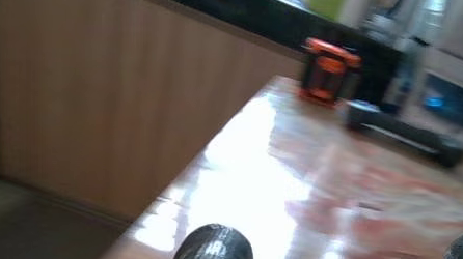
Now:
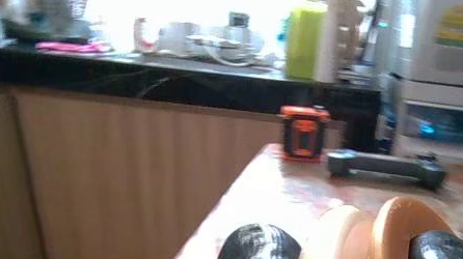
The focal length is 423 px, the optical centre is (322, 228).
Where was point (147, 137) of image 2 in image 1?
[139, 34]
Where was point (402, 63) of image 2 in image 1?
[428, 29]
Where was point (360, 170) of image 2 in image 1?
[376, 127]
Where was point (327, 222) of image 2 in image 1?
moved
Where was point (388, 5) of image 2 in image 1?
out of view
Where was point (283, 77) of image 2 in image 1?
[305, 8]
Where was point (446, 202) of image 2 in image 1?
[462, 184]
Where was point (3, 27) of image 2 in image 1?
out of view
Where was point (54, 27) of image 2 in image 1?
out of view
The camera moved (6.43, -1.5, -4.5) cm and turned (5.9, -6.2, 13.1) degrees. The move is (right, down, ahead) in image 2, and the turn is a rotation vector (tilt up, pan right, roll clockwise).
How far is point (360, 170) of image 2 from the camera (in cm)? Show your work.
Match in image 1: (376, 127)
Lens distortion: small
Corrected for the turn = (376, 127) rotated by (-5.9, 6.2, -13.1) degrees = (402, 156)
Shift in x = 402 - 360 = 42 px
Pixels from centre = 402 - 322 = 80 px
Depth = (focal length * move right - pixels from centre * move ahead) / shift = (423 * 6.43 - 80 * (-4.5)) / 42 = (2719.89 - (-360)) / 42 = 3079.89 / 42 = 73.3 cm
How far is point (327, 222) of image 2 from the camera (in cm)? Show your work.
Match in image 1: it moved, so can't triangulate
Depth by eye ~ 10.0 cm
